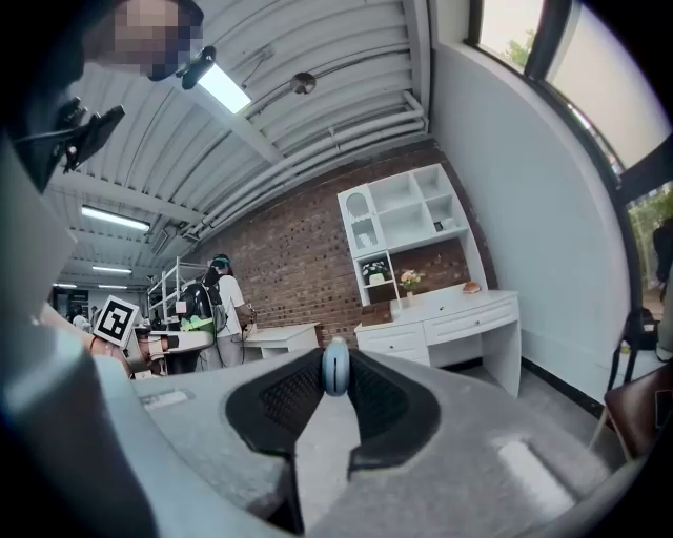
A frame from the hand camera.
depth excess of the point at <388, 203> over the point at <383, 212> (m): 0.2
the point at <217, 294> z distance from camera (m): 1.2
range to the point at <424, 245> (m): 1.4
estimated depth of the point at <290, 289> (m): 1.9
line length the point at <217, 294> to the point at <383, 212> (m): 1.6
